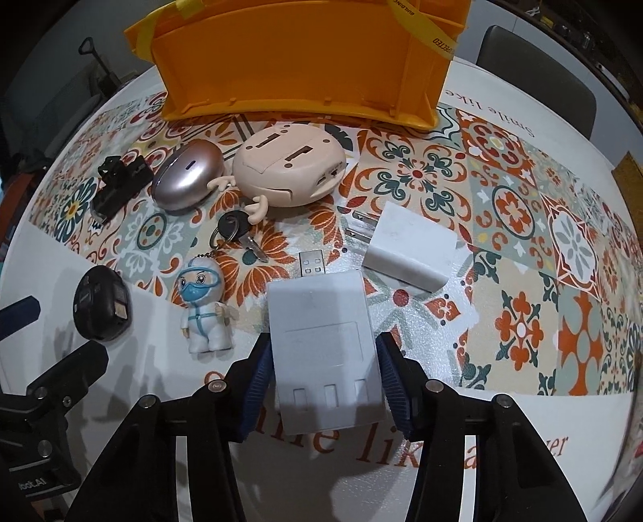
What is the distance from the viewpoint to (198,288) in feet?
0.368

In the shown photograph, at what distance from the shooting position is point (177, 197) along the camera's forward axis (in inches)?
5.52

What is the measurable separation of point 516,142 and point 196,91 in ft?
1.194

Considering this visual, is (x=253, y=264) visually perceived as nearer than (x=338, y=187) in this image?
Yes

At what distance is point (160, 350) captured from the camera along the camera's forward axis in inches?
4.89

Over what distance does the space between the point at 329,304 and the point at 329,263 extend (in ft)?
0.115

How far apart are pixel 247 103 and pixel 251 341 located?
212 millimetres

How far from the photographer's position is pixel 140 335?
12.7 cm

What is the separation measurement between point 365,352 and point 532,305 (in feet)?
0.438

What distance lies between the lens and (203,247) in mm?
148

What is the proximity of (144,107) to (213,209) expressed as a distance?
32.1cm

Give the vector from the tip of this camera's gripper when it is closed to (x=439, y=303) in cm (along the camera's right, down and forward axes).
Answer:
(6.6, -2.1, 0.4)

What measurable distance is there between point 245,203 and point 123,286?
4.19 inches

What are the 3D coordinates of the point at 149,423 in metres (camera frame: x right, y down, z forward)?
(-0.054, 0.046, 0.052)

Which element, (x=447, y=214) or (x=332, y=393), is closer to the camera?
(x=332, y=393)

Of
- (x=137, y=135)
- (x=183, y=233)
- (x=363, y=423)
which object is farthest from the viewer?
(x=137, y=135)

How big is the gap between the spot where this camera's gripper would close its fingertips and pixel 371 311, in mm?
30

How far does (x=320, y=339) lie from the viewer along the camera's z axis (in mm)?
109

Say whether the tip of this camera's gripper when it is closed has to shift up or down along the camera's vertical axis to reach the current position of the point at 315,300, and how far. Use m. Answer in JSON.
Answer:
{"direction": "up", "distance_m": 0.025}

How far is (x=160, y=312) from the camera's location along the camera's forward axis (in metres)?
0.133

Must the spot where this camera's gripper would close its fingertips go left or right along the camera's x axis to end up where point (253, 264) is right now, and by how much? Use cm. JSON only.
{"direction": "left", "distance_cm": 4.4}

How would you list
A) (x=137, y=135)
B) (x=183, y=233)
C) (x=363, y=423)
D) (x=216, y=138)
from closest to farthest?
(x=363, y=423)
(x=183, y=233)
(x=216, y=138)
(x=137, y=135)

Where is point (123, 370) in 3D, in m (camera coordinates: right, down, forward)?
(-0.137, 0.064, 0.118)

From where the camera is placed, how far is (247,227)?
146mm

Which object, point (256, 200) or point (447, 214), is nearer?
point (256, 200)

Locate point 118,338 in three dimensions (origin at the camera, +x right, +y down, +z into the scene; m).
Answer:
(-0.146, 0.043, 0.125)

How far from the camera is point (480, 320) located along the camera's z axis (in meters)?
0.129
